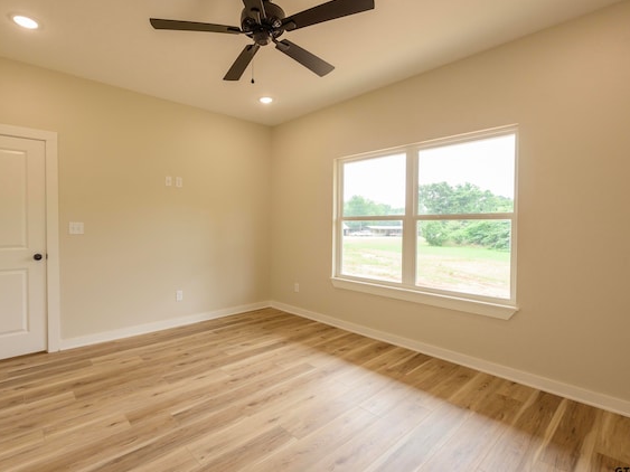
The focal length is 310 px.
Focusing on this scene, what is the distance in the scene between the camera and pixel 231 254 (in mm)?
4328

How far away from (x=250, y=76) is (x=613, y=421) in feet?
12.8

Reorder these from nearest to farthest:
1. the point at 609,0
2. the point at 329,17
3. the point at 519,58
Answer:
the point at 329,17, the point at 609,0, the point at 519,58

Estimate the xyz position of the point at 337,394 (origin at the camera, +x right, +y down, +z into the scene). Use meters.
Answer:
(0.16, 1.18, 2.35)

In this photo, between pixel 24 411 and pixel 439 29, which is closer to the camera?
pixel 24 411

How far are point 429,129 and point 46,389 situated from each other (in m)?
3.89

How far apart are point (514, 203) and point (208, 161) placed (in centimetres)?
339

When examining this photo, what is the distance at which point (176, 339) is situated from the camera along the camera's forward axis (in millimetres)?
3349

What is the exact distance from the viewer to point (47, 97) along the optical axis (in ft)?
9.44

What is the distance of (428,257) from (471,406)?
4.48 feet

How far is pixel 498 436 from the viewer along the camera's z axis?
1.93m

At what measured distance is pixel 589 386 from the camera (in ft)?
7.63

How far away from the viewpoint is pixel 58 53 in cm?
261

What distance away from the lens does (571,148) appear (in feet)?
7.79

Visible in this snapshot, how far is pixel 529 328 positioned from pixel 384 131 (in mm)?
2244

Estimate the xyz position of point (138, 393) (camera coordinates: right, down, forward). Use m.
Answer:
(-1.32, 1.17, 2.27)

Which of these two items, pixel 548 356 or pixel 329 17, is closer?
pixel 329 17

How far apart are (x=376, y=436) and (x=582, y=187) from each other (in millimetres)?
2211

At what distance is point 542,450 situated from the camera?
184 cm

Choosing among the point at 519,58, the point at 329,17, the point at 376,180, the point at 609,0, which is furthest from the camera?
the point at 376,180

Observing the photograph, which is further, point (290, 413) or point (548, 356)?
point (548, 356)

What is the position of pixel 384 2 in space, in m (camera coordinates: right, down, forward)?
(0.45, -1.55, 2.13)

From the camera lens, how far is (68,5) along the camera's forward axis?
2052 mm
